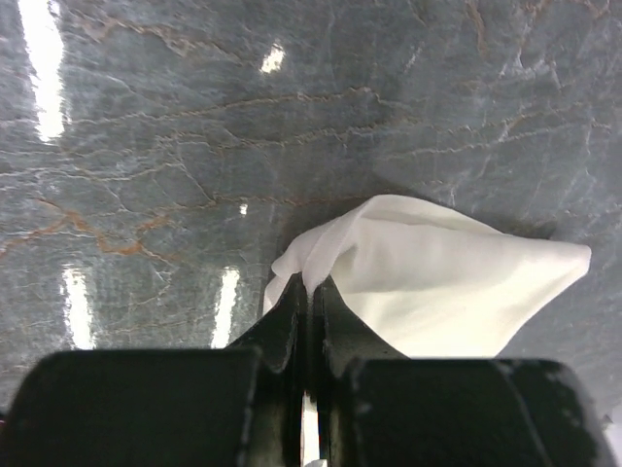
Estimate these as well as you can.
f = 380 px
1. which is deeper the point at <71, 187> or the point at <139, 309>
The point at <139, 309>
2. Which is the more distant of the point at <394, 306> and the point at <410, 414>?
The point at <394, 306>
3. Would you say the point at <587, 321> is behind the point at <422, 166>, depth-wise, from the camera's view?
Yep
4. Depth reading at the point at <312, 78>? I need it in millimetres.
136 mm
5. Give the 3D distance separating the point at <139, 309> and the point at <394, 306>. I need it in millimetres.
135 mm
